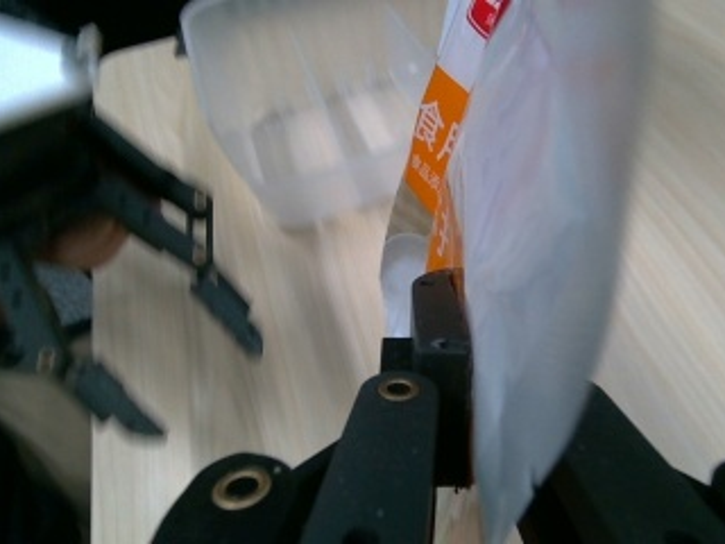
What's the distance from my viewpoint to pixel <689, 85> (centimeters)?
35.9
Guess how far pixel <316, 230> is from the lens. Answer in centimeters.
32.7
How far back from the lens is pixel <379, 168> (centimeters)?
29.6
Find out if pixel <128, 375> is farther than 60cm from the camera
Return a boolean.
false
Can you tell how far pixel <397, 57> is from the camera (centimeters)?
39.1
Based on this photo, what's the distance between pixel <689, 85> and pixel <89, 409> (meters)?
0.437
